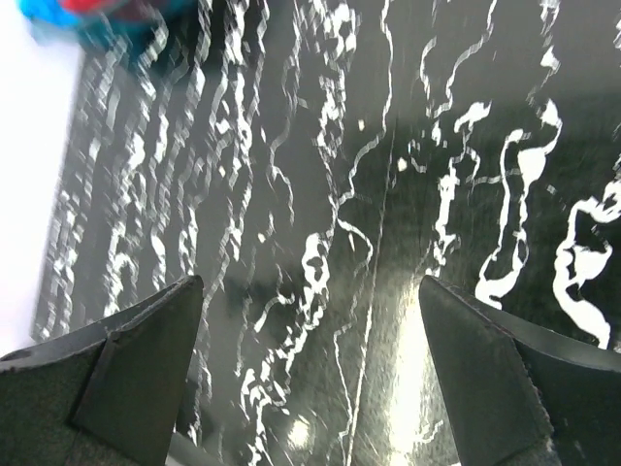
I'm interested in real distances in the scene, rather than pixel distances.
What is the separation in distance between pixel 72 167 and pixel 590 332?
681 millimetres

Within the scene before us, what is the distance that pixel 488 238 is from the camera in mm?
224

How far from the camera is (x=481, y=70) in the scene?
23.9cm

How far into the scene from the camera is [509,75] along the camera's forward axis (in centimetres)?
22.9

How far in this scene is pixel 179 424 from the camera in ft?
1.194

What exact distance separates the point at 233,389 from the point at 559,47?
33.9 centimetres

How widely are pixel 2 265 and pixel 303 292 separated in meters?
0.582

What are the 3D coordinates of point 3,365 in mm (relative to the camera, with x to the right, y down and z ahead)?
(-57, 23, 68)

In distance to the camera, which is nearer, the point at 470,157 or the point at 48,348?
the point at 48,348

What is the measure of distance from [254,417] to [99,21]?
0.474 m

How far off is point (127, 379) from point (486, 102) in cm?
24.1

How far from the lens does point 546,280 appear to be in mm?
203

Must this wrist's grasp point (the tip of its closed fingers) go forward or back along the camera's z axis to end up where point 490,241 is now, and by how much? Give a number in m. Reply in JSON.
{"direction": "forward", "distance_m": 0.074}

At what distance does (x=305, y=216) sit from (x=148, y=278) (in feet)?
0.736

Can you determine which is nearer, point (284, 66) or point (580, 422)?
point (580, 422)

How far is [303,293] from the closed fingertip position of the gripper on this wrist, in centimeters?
15.1

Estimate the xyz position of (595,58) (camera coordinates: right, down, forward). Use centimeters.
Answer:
(15.2, -9.7, 20.4)

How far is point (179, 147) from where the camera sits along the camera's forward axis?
427 millimetres

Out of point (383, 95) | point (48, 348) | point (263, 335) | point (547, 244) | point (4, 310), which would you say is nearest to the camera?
point (48, 348)

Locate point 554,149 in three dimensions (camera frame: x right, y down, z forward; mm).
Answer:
(134, -49, 210)

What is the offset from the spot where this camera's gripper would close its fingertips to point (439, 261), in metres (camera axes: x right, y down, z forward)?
(0.080, -0.004, 0.090)

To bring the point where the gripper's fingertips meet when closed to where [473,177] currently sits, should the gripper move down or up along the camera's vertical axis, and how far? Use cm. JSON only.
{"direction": "up", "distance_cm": 5.6}

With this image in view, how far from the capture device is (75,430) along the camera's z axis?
7.1cm

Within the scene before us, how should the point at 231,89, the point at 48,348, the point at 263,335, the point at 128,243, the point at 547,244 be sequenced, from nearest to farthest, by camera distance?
the point at 48,348 < the point at 547,244 < the point at 263,335 < the point at 231,89 < the point at 128,243

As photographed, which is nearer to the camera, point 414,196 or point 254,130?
point 414,196

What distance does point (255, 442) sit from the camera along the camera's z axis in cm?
30.6

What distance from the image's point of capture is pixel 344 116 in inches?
11.72
